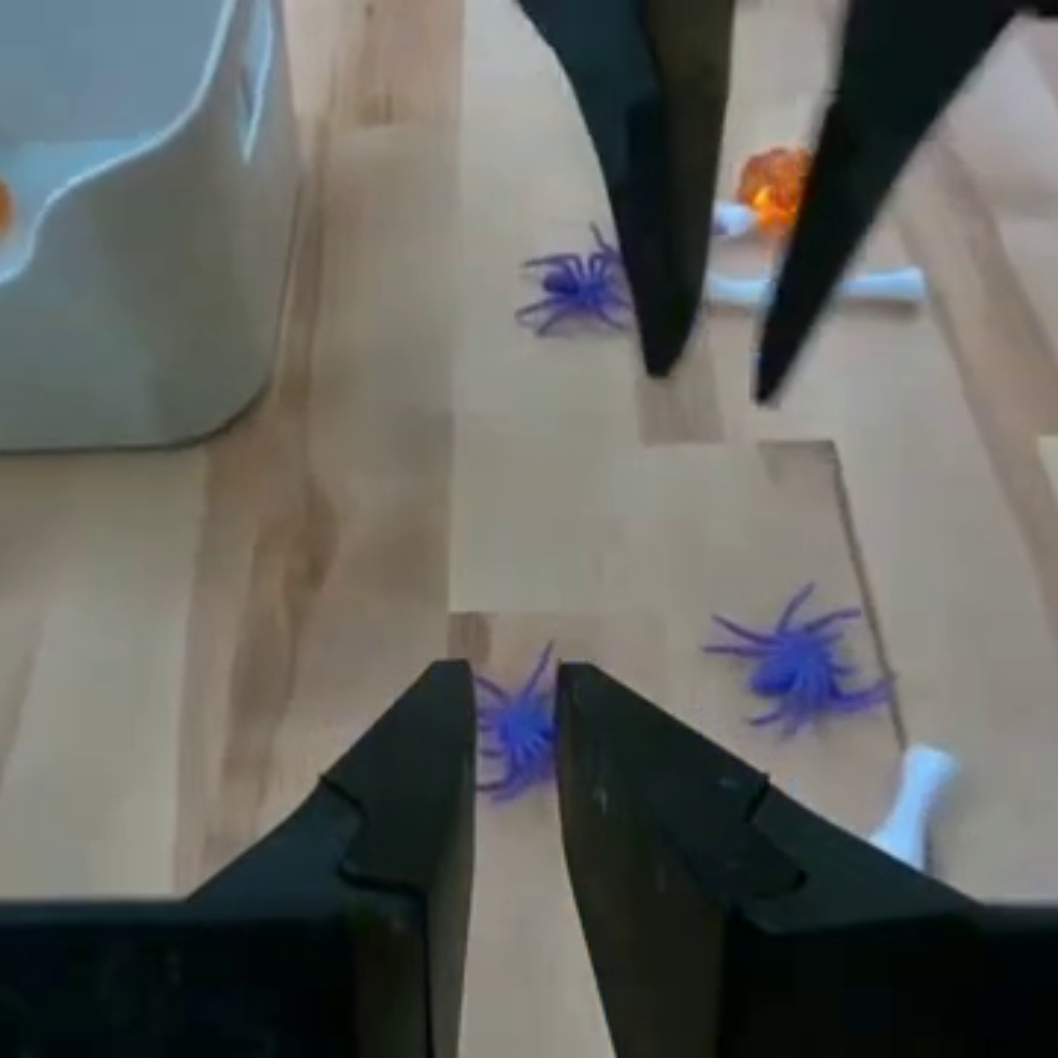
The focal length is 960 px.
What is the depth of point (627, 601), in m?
0.20
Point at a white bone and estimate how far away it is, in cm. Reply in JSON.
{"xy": [921, 780], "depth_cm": 17.0}
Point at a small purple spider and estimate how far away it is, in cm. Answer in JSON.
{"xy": [803, 674], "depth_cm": 18.5}
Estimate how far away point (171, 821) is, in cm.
18.0
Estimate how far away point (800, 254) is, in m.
0.15
